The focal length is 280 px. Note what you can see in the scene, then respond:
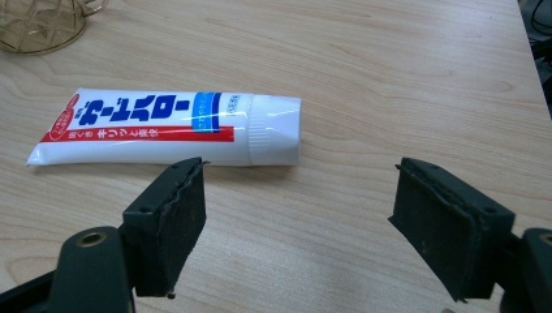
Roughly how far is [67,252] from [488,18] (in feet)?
1.149

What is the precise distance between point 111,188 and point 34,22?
0.547 feet

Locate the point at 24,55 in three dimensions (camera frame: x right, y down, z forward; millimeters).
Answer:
(-200, -80, 224)

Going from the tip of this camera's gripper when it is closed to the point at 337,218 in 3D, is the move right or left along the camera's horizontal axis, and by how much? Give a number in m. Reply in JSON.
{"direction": "right", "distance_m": 0.024}

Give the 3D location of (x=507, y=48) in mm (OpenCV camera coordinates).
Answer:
(195, -90, 236)

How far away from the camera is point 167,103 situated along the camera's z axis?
151mm

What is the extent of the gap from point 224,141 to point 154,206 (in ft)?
0.254

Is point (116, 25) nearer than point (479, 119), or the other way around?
point (479, 119)

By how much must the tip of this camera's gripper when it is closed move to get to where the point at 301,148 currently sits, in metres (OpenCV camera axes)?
(0.007, -0.012, 0.063)

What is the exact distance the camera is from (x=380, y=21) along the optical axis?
0.258 metres

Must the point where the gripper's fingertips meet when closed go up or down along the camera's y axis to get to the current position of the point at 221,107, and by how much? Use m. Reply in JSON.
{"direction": "up", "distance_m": 0.031}

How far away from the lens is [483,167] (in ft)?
0.554

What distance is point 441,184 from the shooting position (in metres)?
0.076

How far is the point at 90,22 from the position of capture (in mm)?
252

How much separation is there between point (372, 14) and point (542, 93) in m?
0.147

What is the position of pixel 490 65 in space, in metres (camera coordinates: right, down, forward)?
(0.170, -0.072, 0.223)

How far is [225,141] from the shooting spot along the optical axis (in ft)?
0.465

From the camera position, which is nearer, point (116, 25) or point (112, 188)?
point (112, 188)

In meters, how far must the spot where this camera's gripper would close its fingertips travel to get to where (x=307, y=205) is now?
0.047

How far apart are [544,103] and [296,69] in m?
0.179

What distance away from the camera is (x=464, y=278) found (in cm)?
6.7

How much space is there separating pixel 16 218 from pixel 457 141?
0.844ft

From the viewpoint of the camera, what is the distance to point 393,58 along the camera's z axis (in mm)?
227

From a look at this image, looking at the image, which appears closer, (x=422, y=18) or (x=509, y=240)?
(x=509, y=240)

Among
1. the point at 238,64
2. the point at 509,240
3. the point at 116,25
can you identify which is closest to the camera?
the point at 509,240

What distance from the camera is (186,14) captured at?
0.856 ft

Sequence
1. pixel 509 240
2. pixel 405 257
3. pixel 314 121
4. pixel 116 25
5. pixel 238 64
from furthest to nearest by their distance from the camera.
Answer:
pixel 116 25 → pixel 238 64 → pixel 314 121 → pixel 405 257 → pixel 509 240
